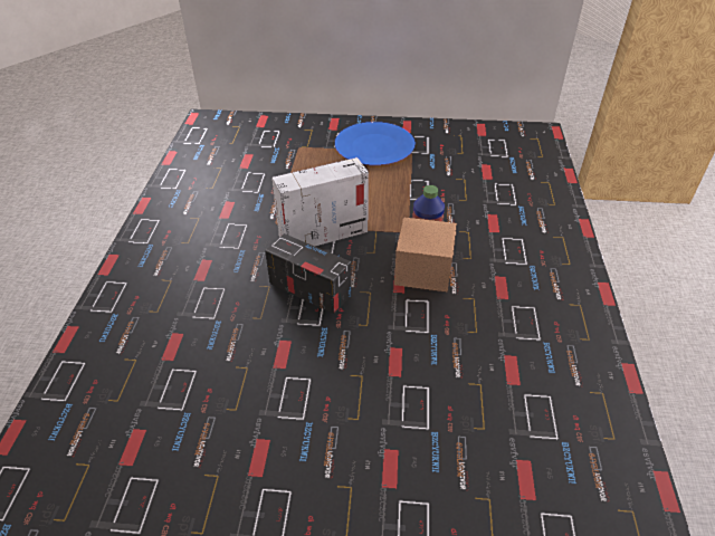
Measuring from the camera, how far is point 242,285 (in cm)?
124.7

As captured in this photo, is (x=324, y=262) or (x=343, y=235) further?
(x=343, y=235)

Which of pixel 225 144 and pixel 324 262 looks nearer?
pixel 324 262

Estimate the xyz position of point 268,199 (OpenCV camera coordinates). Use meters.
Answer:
(-0.220, -0.170, 1.465)

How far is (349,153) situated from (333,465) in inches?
35.18

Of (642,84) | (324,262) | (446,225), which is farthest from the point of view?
(642,84)

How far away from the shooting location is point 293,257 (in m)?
1.169

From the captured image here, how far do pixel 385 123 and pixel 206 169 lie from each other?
1.716 feet

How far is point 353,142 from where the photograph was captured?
1.645 meters

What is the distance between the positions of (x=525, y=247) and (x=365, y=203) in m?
0.371

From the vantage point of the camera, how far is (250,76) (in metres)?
1.827

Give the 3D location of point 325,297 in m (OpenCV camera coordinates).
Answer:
(-0.063, 0.058, 1.168)

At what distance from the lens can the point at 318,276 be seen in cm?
113.7

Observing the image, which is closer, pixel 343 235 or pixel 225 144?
pixel 343 235

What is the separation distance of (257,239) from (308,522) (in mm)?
665

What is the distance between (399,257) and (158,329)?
0.497 m

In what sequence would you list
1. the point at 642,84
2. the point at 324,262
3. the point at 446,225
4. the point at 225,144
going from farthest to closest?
the point at 642,84
the point at 225,144
the point at 446,225
the point at 324,262

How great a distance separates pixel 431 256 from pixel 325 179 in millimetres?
276

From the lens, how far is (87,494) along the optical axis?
0.915 meters

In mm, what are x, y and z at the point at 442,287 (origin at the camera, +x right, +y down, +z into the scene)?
(176, 40, 1225)

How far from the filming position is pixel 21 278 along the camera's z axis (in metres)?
2.185

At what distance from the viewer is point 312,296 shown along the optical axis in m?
1.191

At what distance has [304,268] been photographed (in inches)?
45.18
